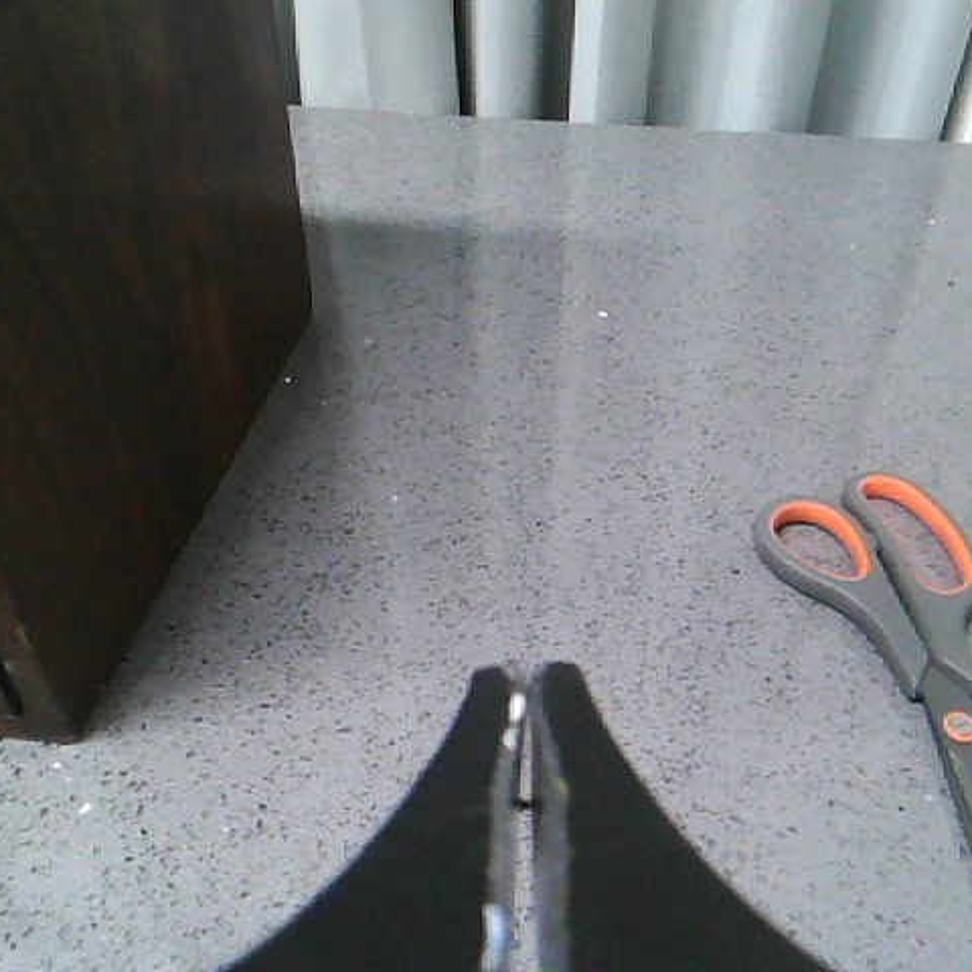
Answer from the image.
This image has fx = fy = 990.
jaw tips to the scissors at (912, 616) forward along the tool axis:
8.1 inches
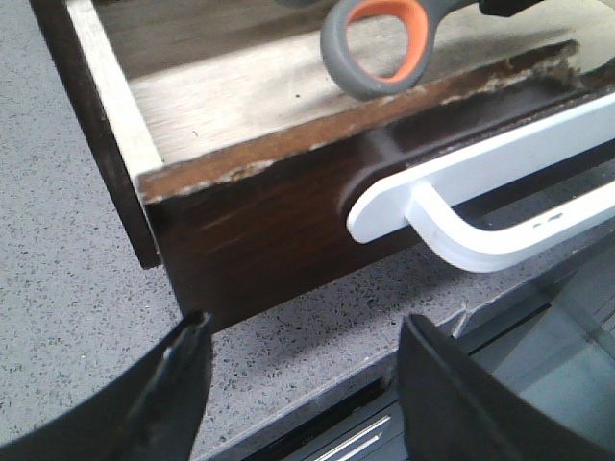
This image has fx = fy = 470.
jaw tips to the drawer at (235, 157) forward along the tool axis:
0.6 inches
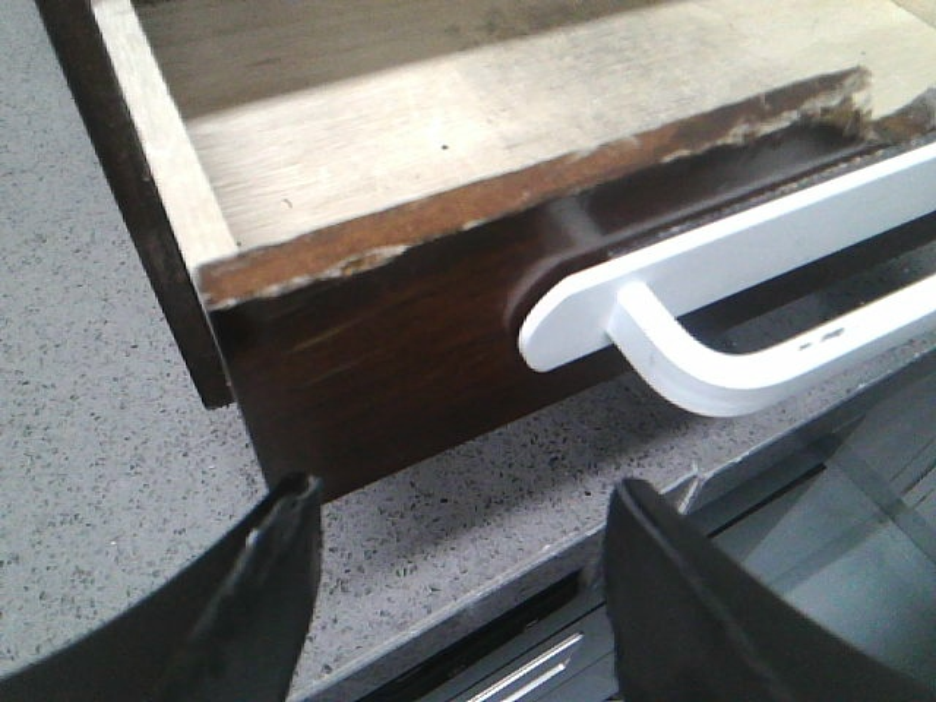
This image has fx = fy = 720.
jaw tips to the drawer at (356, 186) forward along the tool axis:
6.2 inches
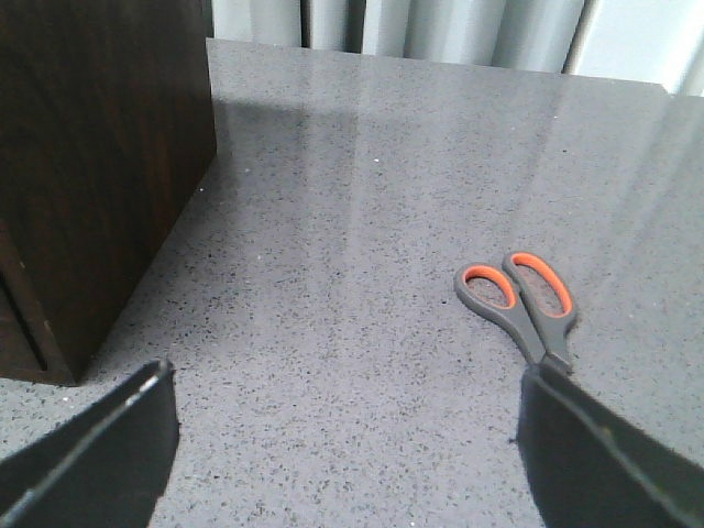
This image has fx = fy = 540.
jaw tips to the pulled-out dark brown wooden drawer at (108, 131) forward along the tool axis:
7.8 inches
